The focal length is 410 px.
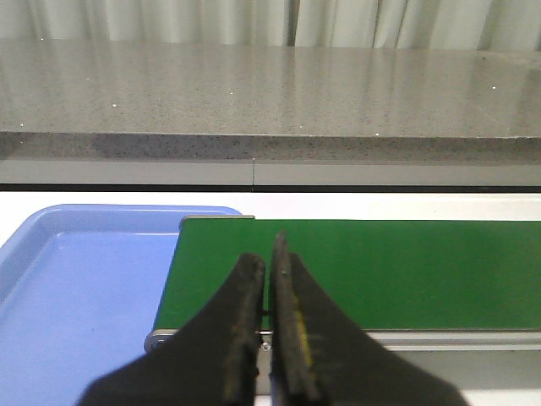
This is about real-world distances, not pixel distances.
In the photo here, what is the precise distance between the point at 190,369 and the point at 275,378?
29 millimetres

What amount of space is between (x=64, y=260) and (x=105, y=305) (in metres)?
0.098

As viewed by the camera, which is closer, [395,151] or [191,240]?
[191,240]

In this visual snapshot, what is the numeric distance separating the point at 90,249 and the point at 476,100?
2.170 feet

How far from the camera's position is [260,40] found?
3.681 feet

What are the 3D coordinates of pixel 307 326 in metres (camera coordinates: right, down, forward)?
(0.007, 0.026, 0.075)

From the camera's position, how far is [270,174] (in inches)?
24.52

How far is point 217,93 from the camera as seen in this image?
753 mm

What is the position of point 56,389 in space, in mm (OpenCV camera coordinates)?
(-175, 167, 340)

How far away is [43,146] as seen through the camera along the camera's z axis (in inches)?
23.11

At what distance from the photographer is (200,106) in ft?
2.264

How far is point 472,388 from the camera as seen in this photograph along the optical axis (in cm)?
35.2

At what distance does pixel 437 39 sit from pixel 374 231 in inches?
35.58

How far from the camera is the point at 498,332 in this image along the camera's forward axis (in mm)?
317

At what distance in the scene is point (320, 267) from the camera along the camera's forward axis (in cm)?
38.0

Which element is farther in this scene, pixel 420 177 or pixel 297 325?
pixel 420 177

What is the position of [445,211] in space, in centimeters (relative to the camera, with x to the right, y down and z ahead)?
(24.8, 3.9, 59.3)

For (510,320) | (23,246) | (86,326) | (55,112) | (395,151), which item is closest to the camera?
(510,320)

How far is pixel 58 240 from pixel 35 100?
0.301 metres

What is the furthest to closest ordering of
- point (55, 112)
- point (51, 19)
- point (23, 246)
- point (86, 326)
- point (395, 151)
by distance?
point (51, 19), point (55, 112), point (395, 151), point (23, 246), point (86, 326)

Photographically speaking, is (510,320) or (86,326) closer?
(510,320)

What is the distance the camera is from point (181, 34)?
1116 mm

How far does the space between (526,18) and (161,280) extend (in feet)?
3.884
